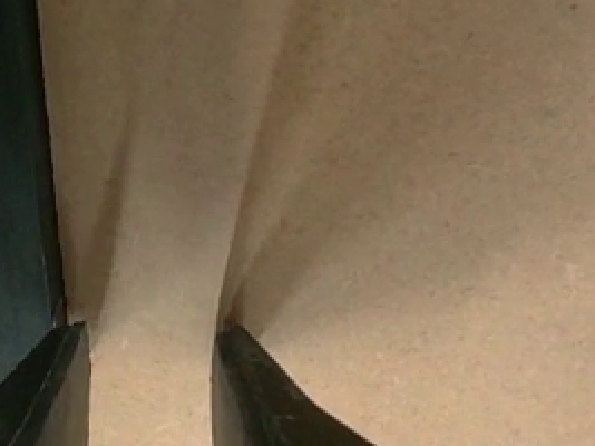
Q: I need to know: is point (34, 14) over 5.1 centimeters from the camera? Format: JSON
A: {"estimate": true}
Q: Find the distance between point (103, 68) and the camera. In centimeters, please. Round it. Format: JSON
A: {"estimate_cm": 12}
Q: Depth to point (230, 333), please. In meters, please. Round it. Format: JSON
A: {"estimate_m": 0.14}
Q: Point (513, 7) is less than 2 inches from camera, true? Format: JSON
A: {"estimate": false}
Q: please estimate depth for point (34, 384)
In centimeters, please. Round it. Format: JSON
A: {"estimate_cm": 11}
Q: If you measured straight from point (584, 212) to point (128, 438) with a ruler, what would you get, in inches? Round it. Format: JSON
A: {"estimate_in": 3}
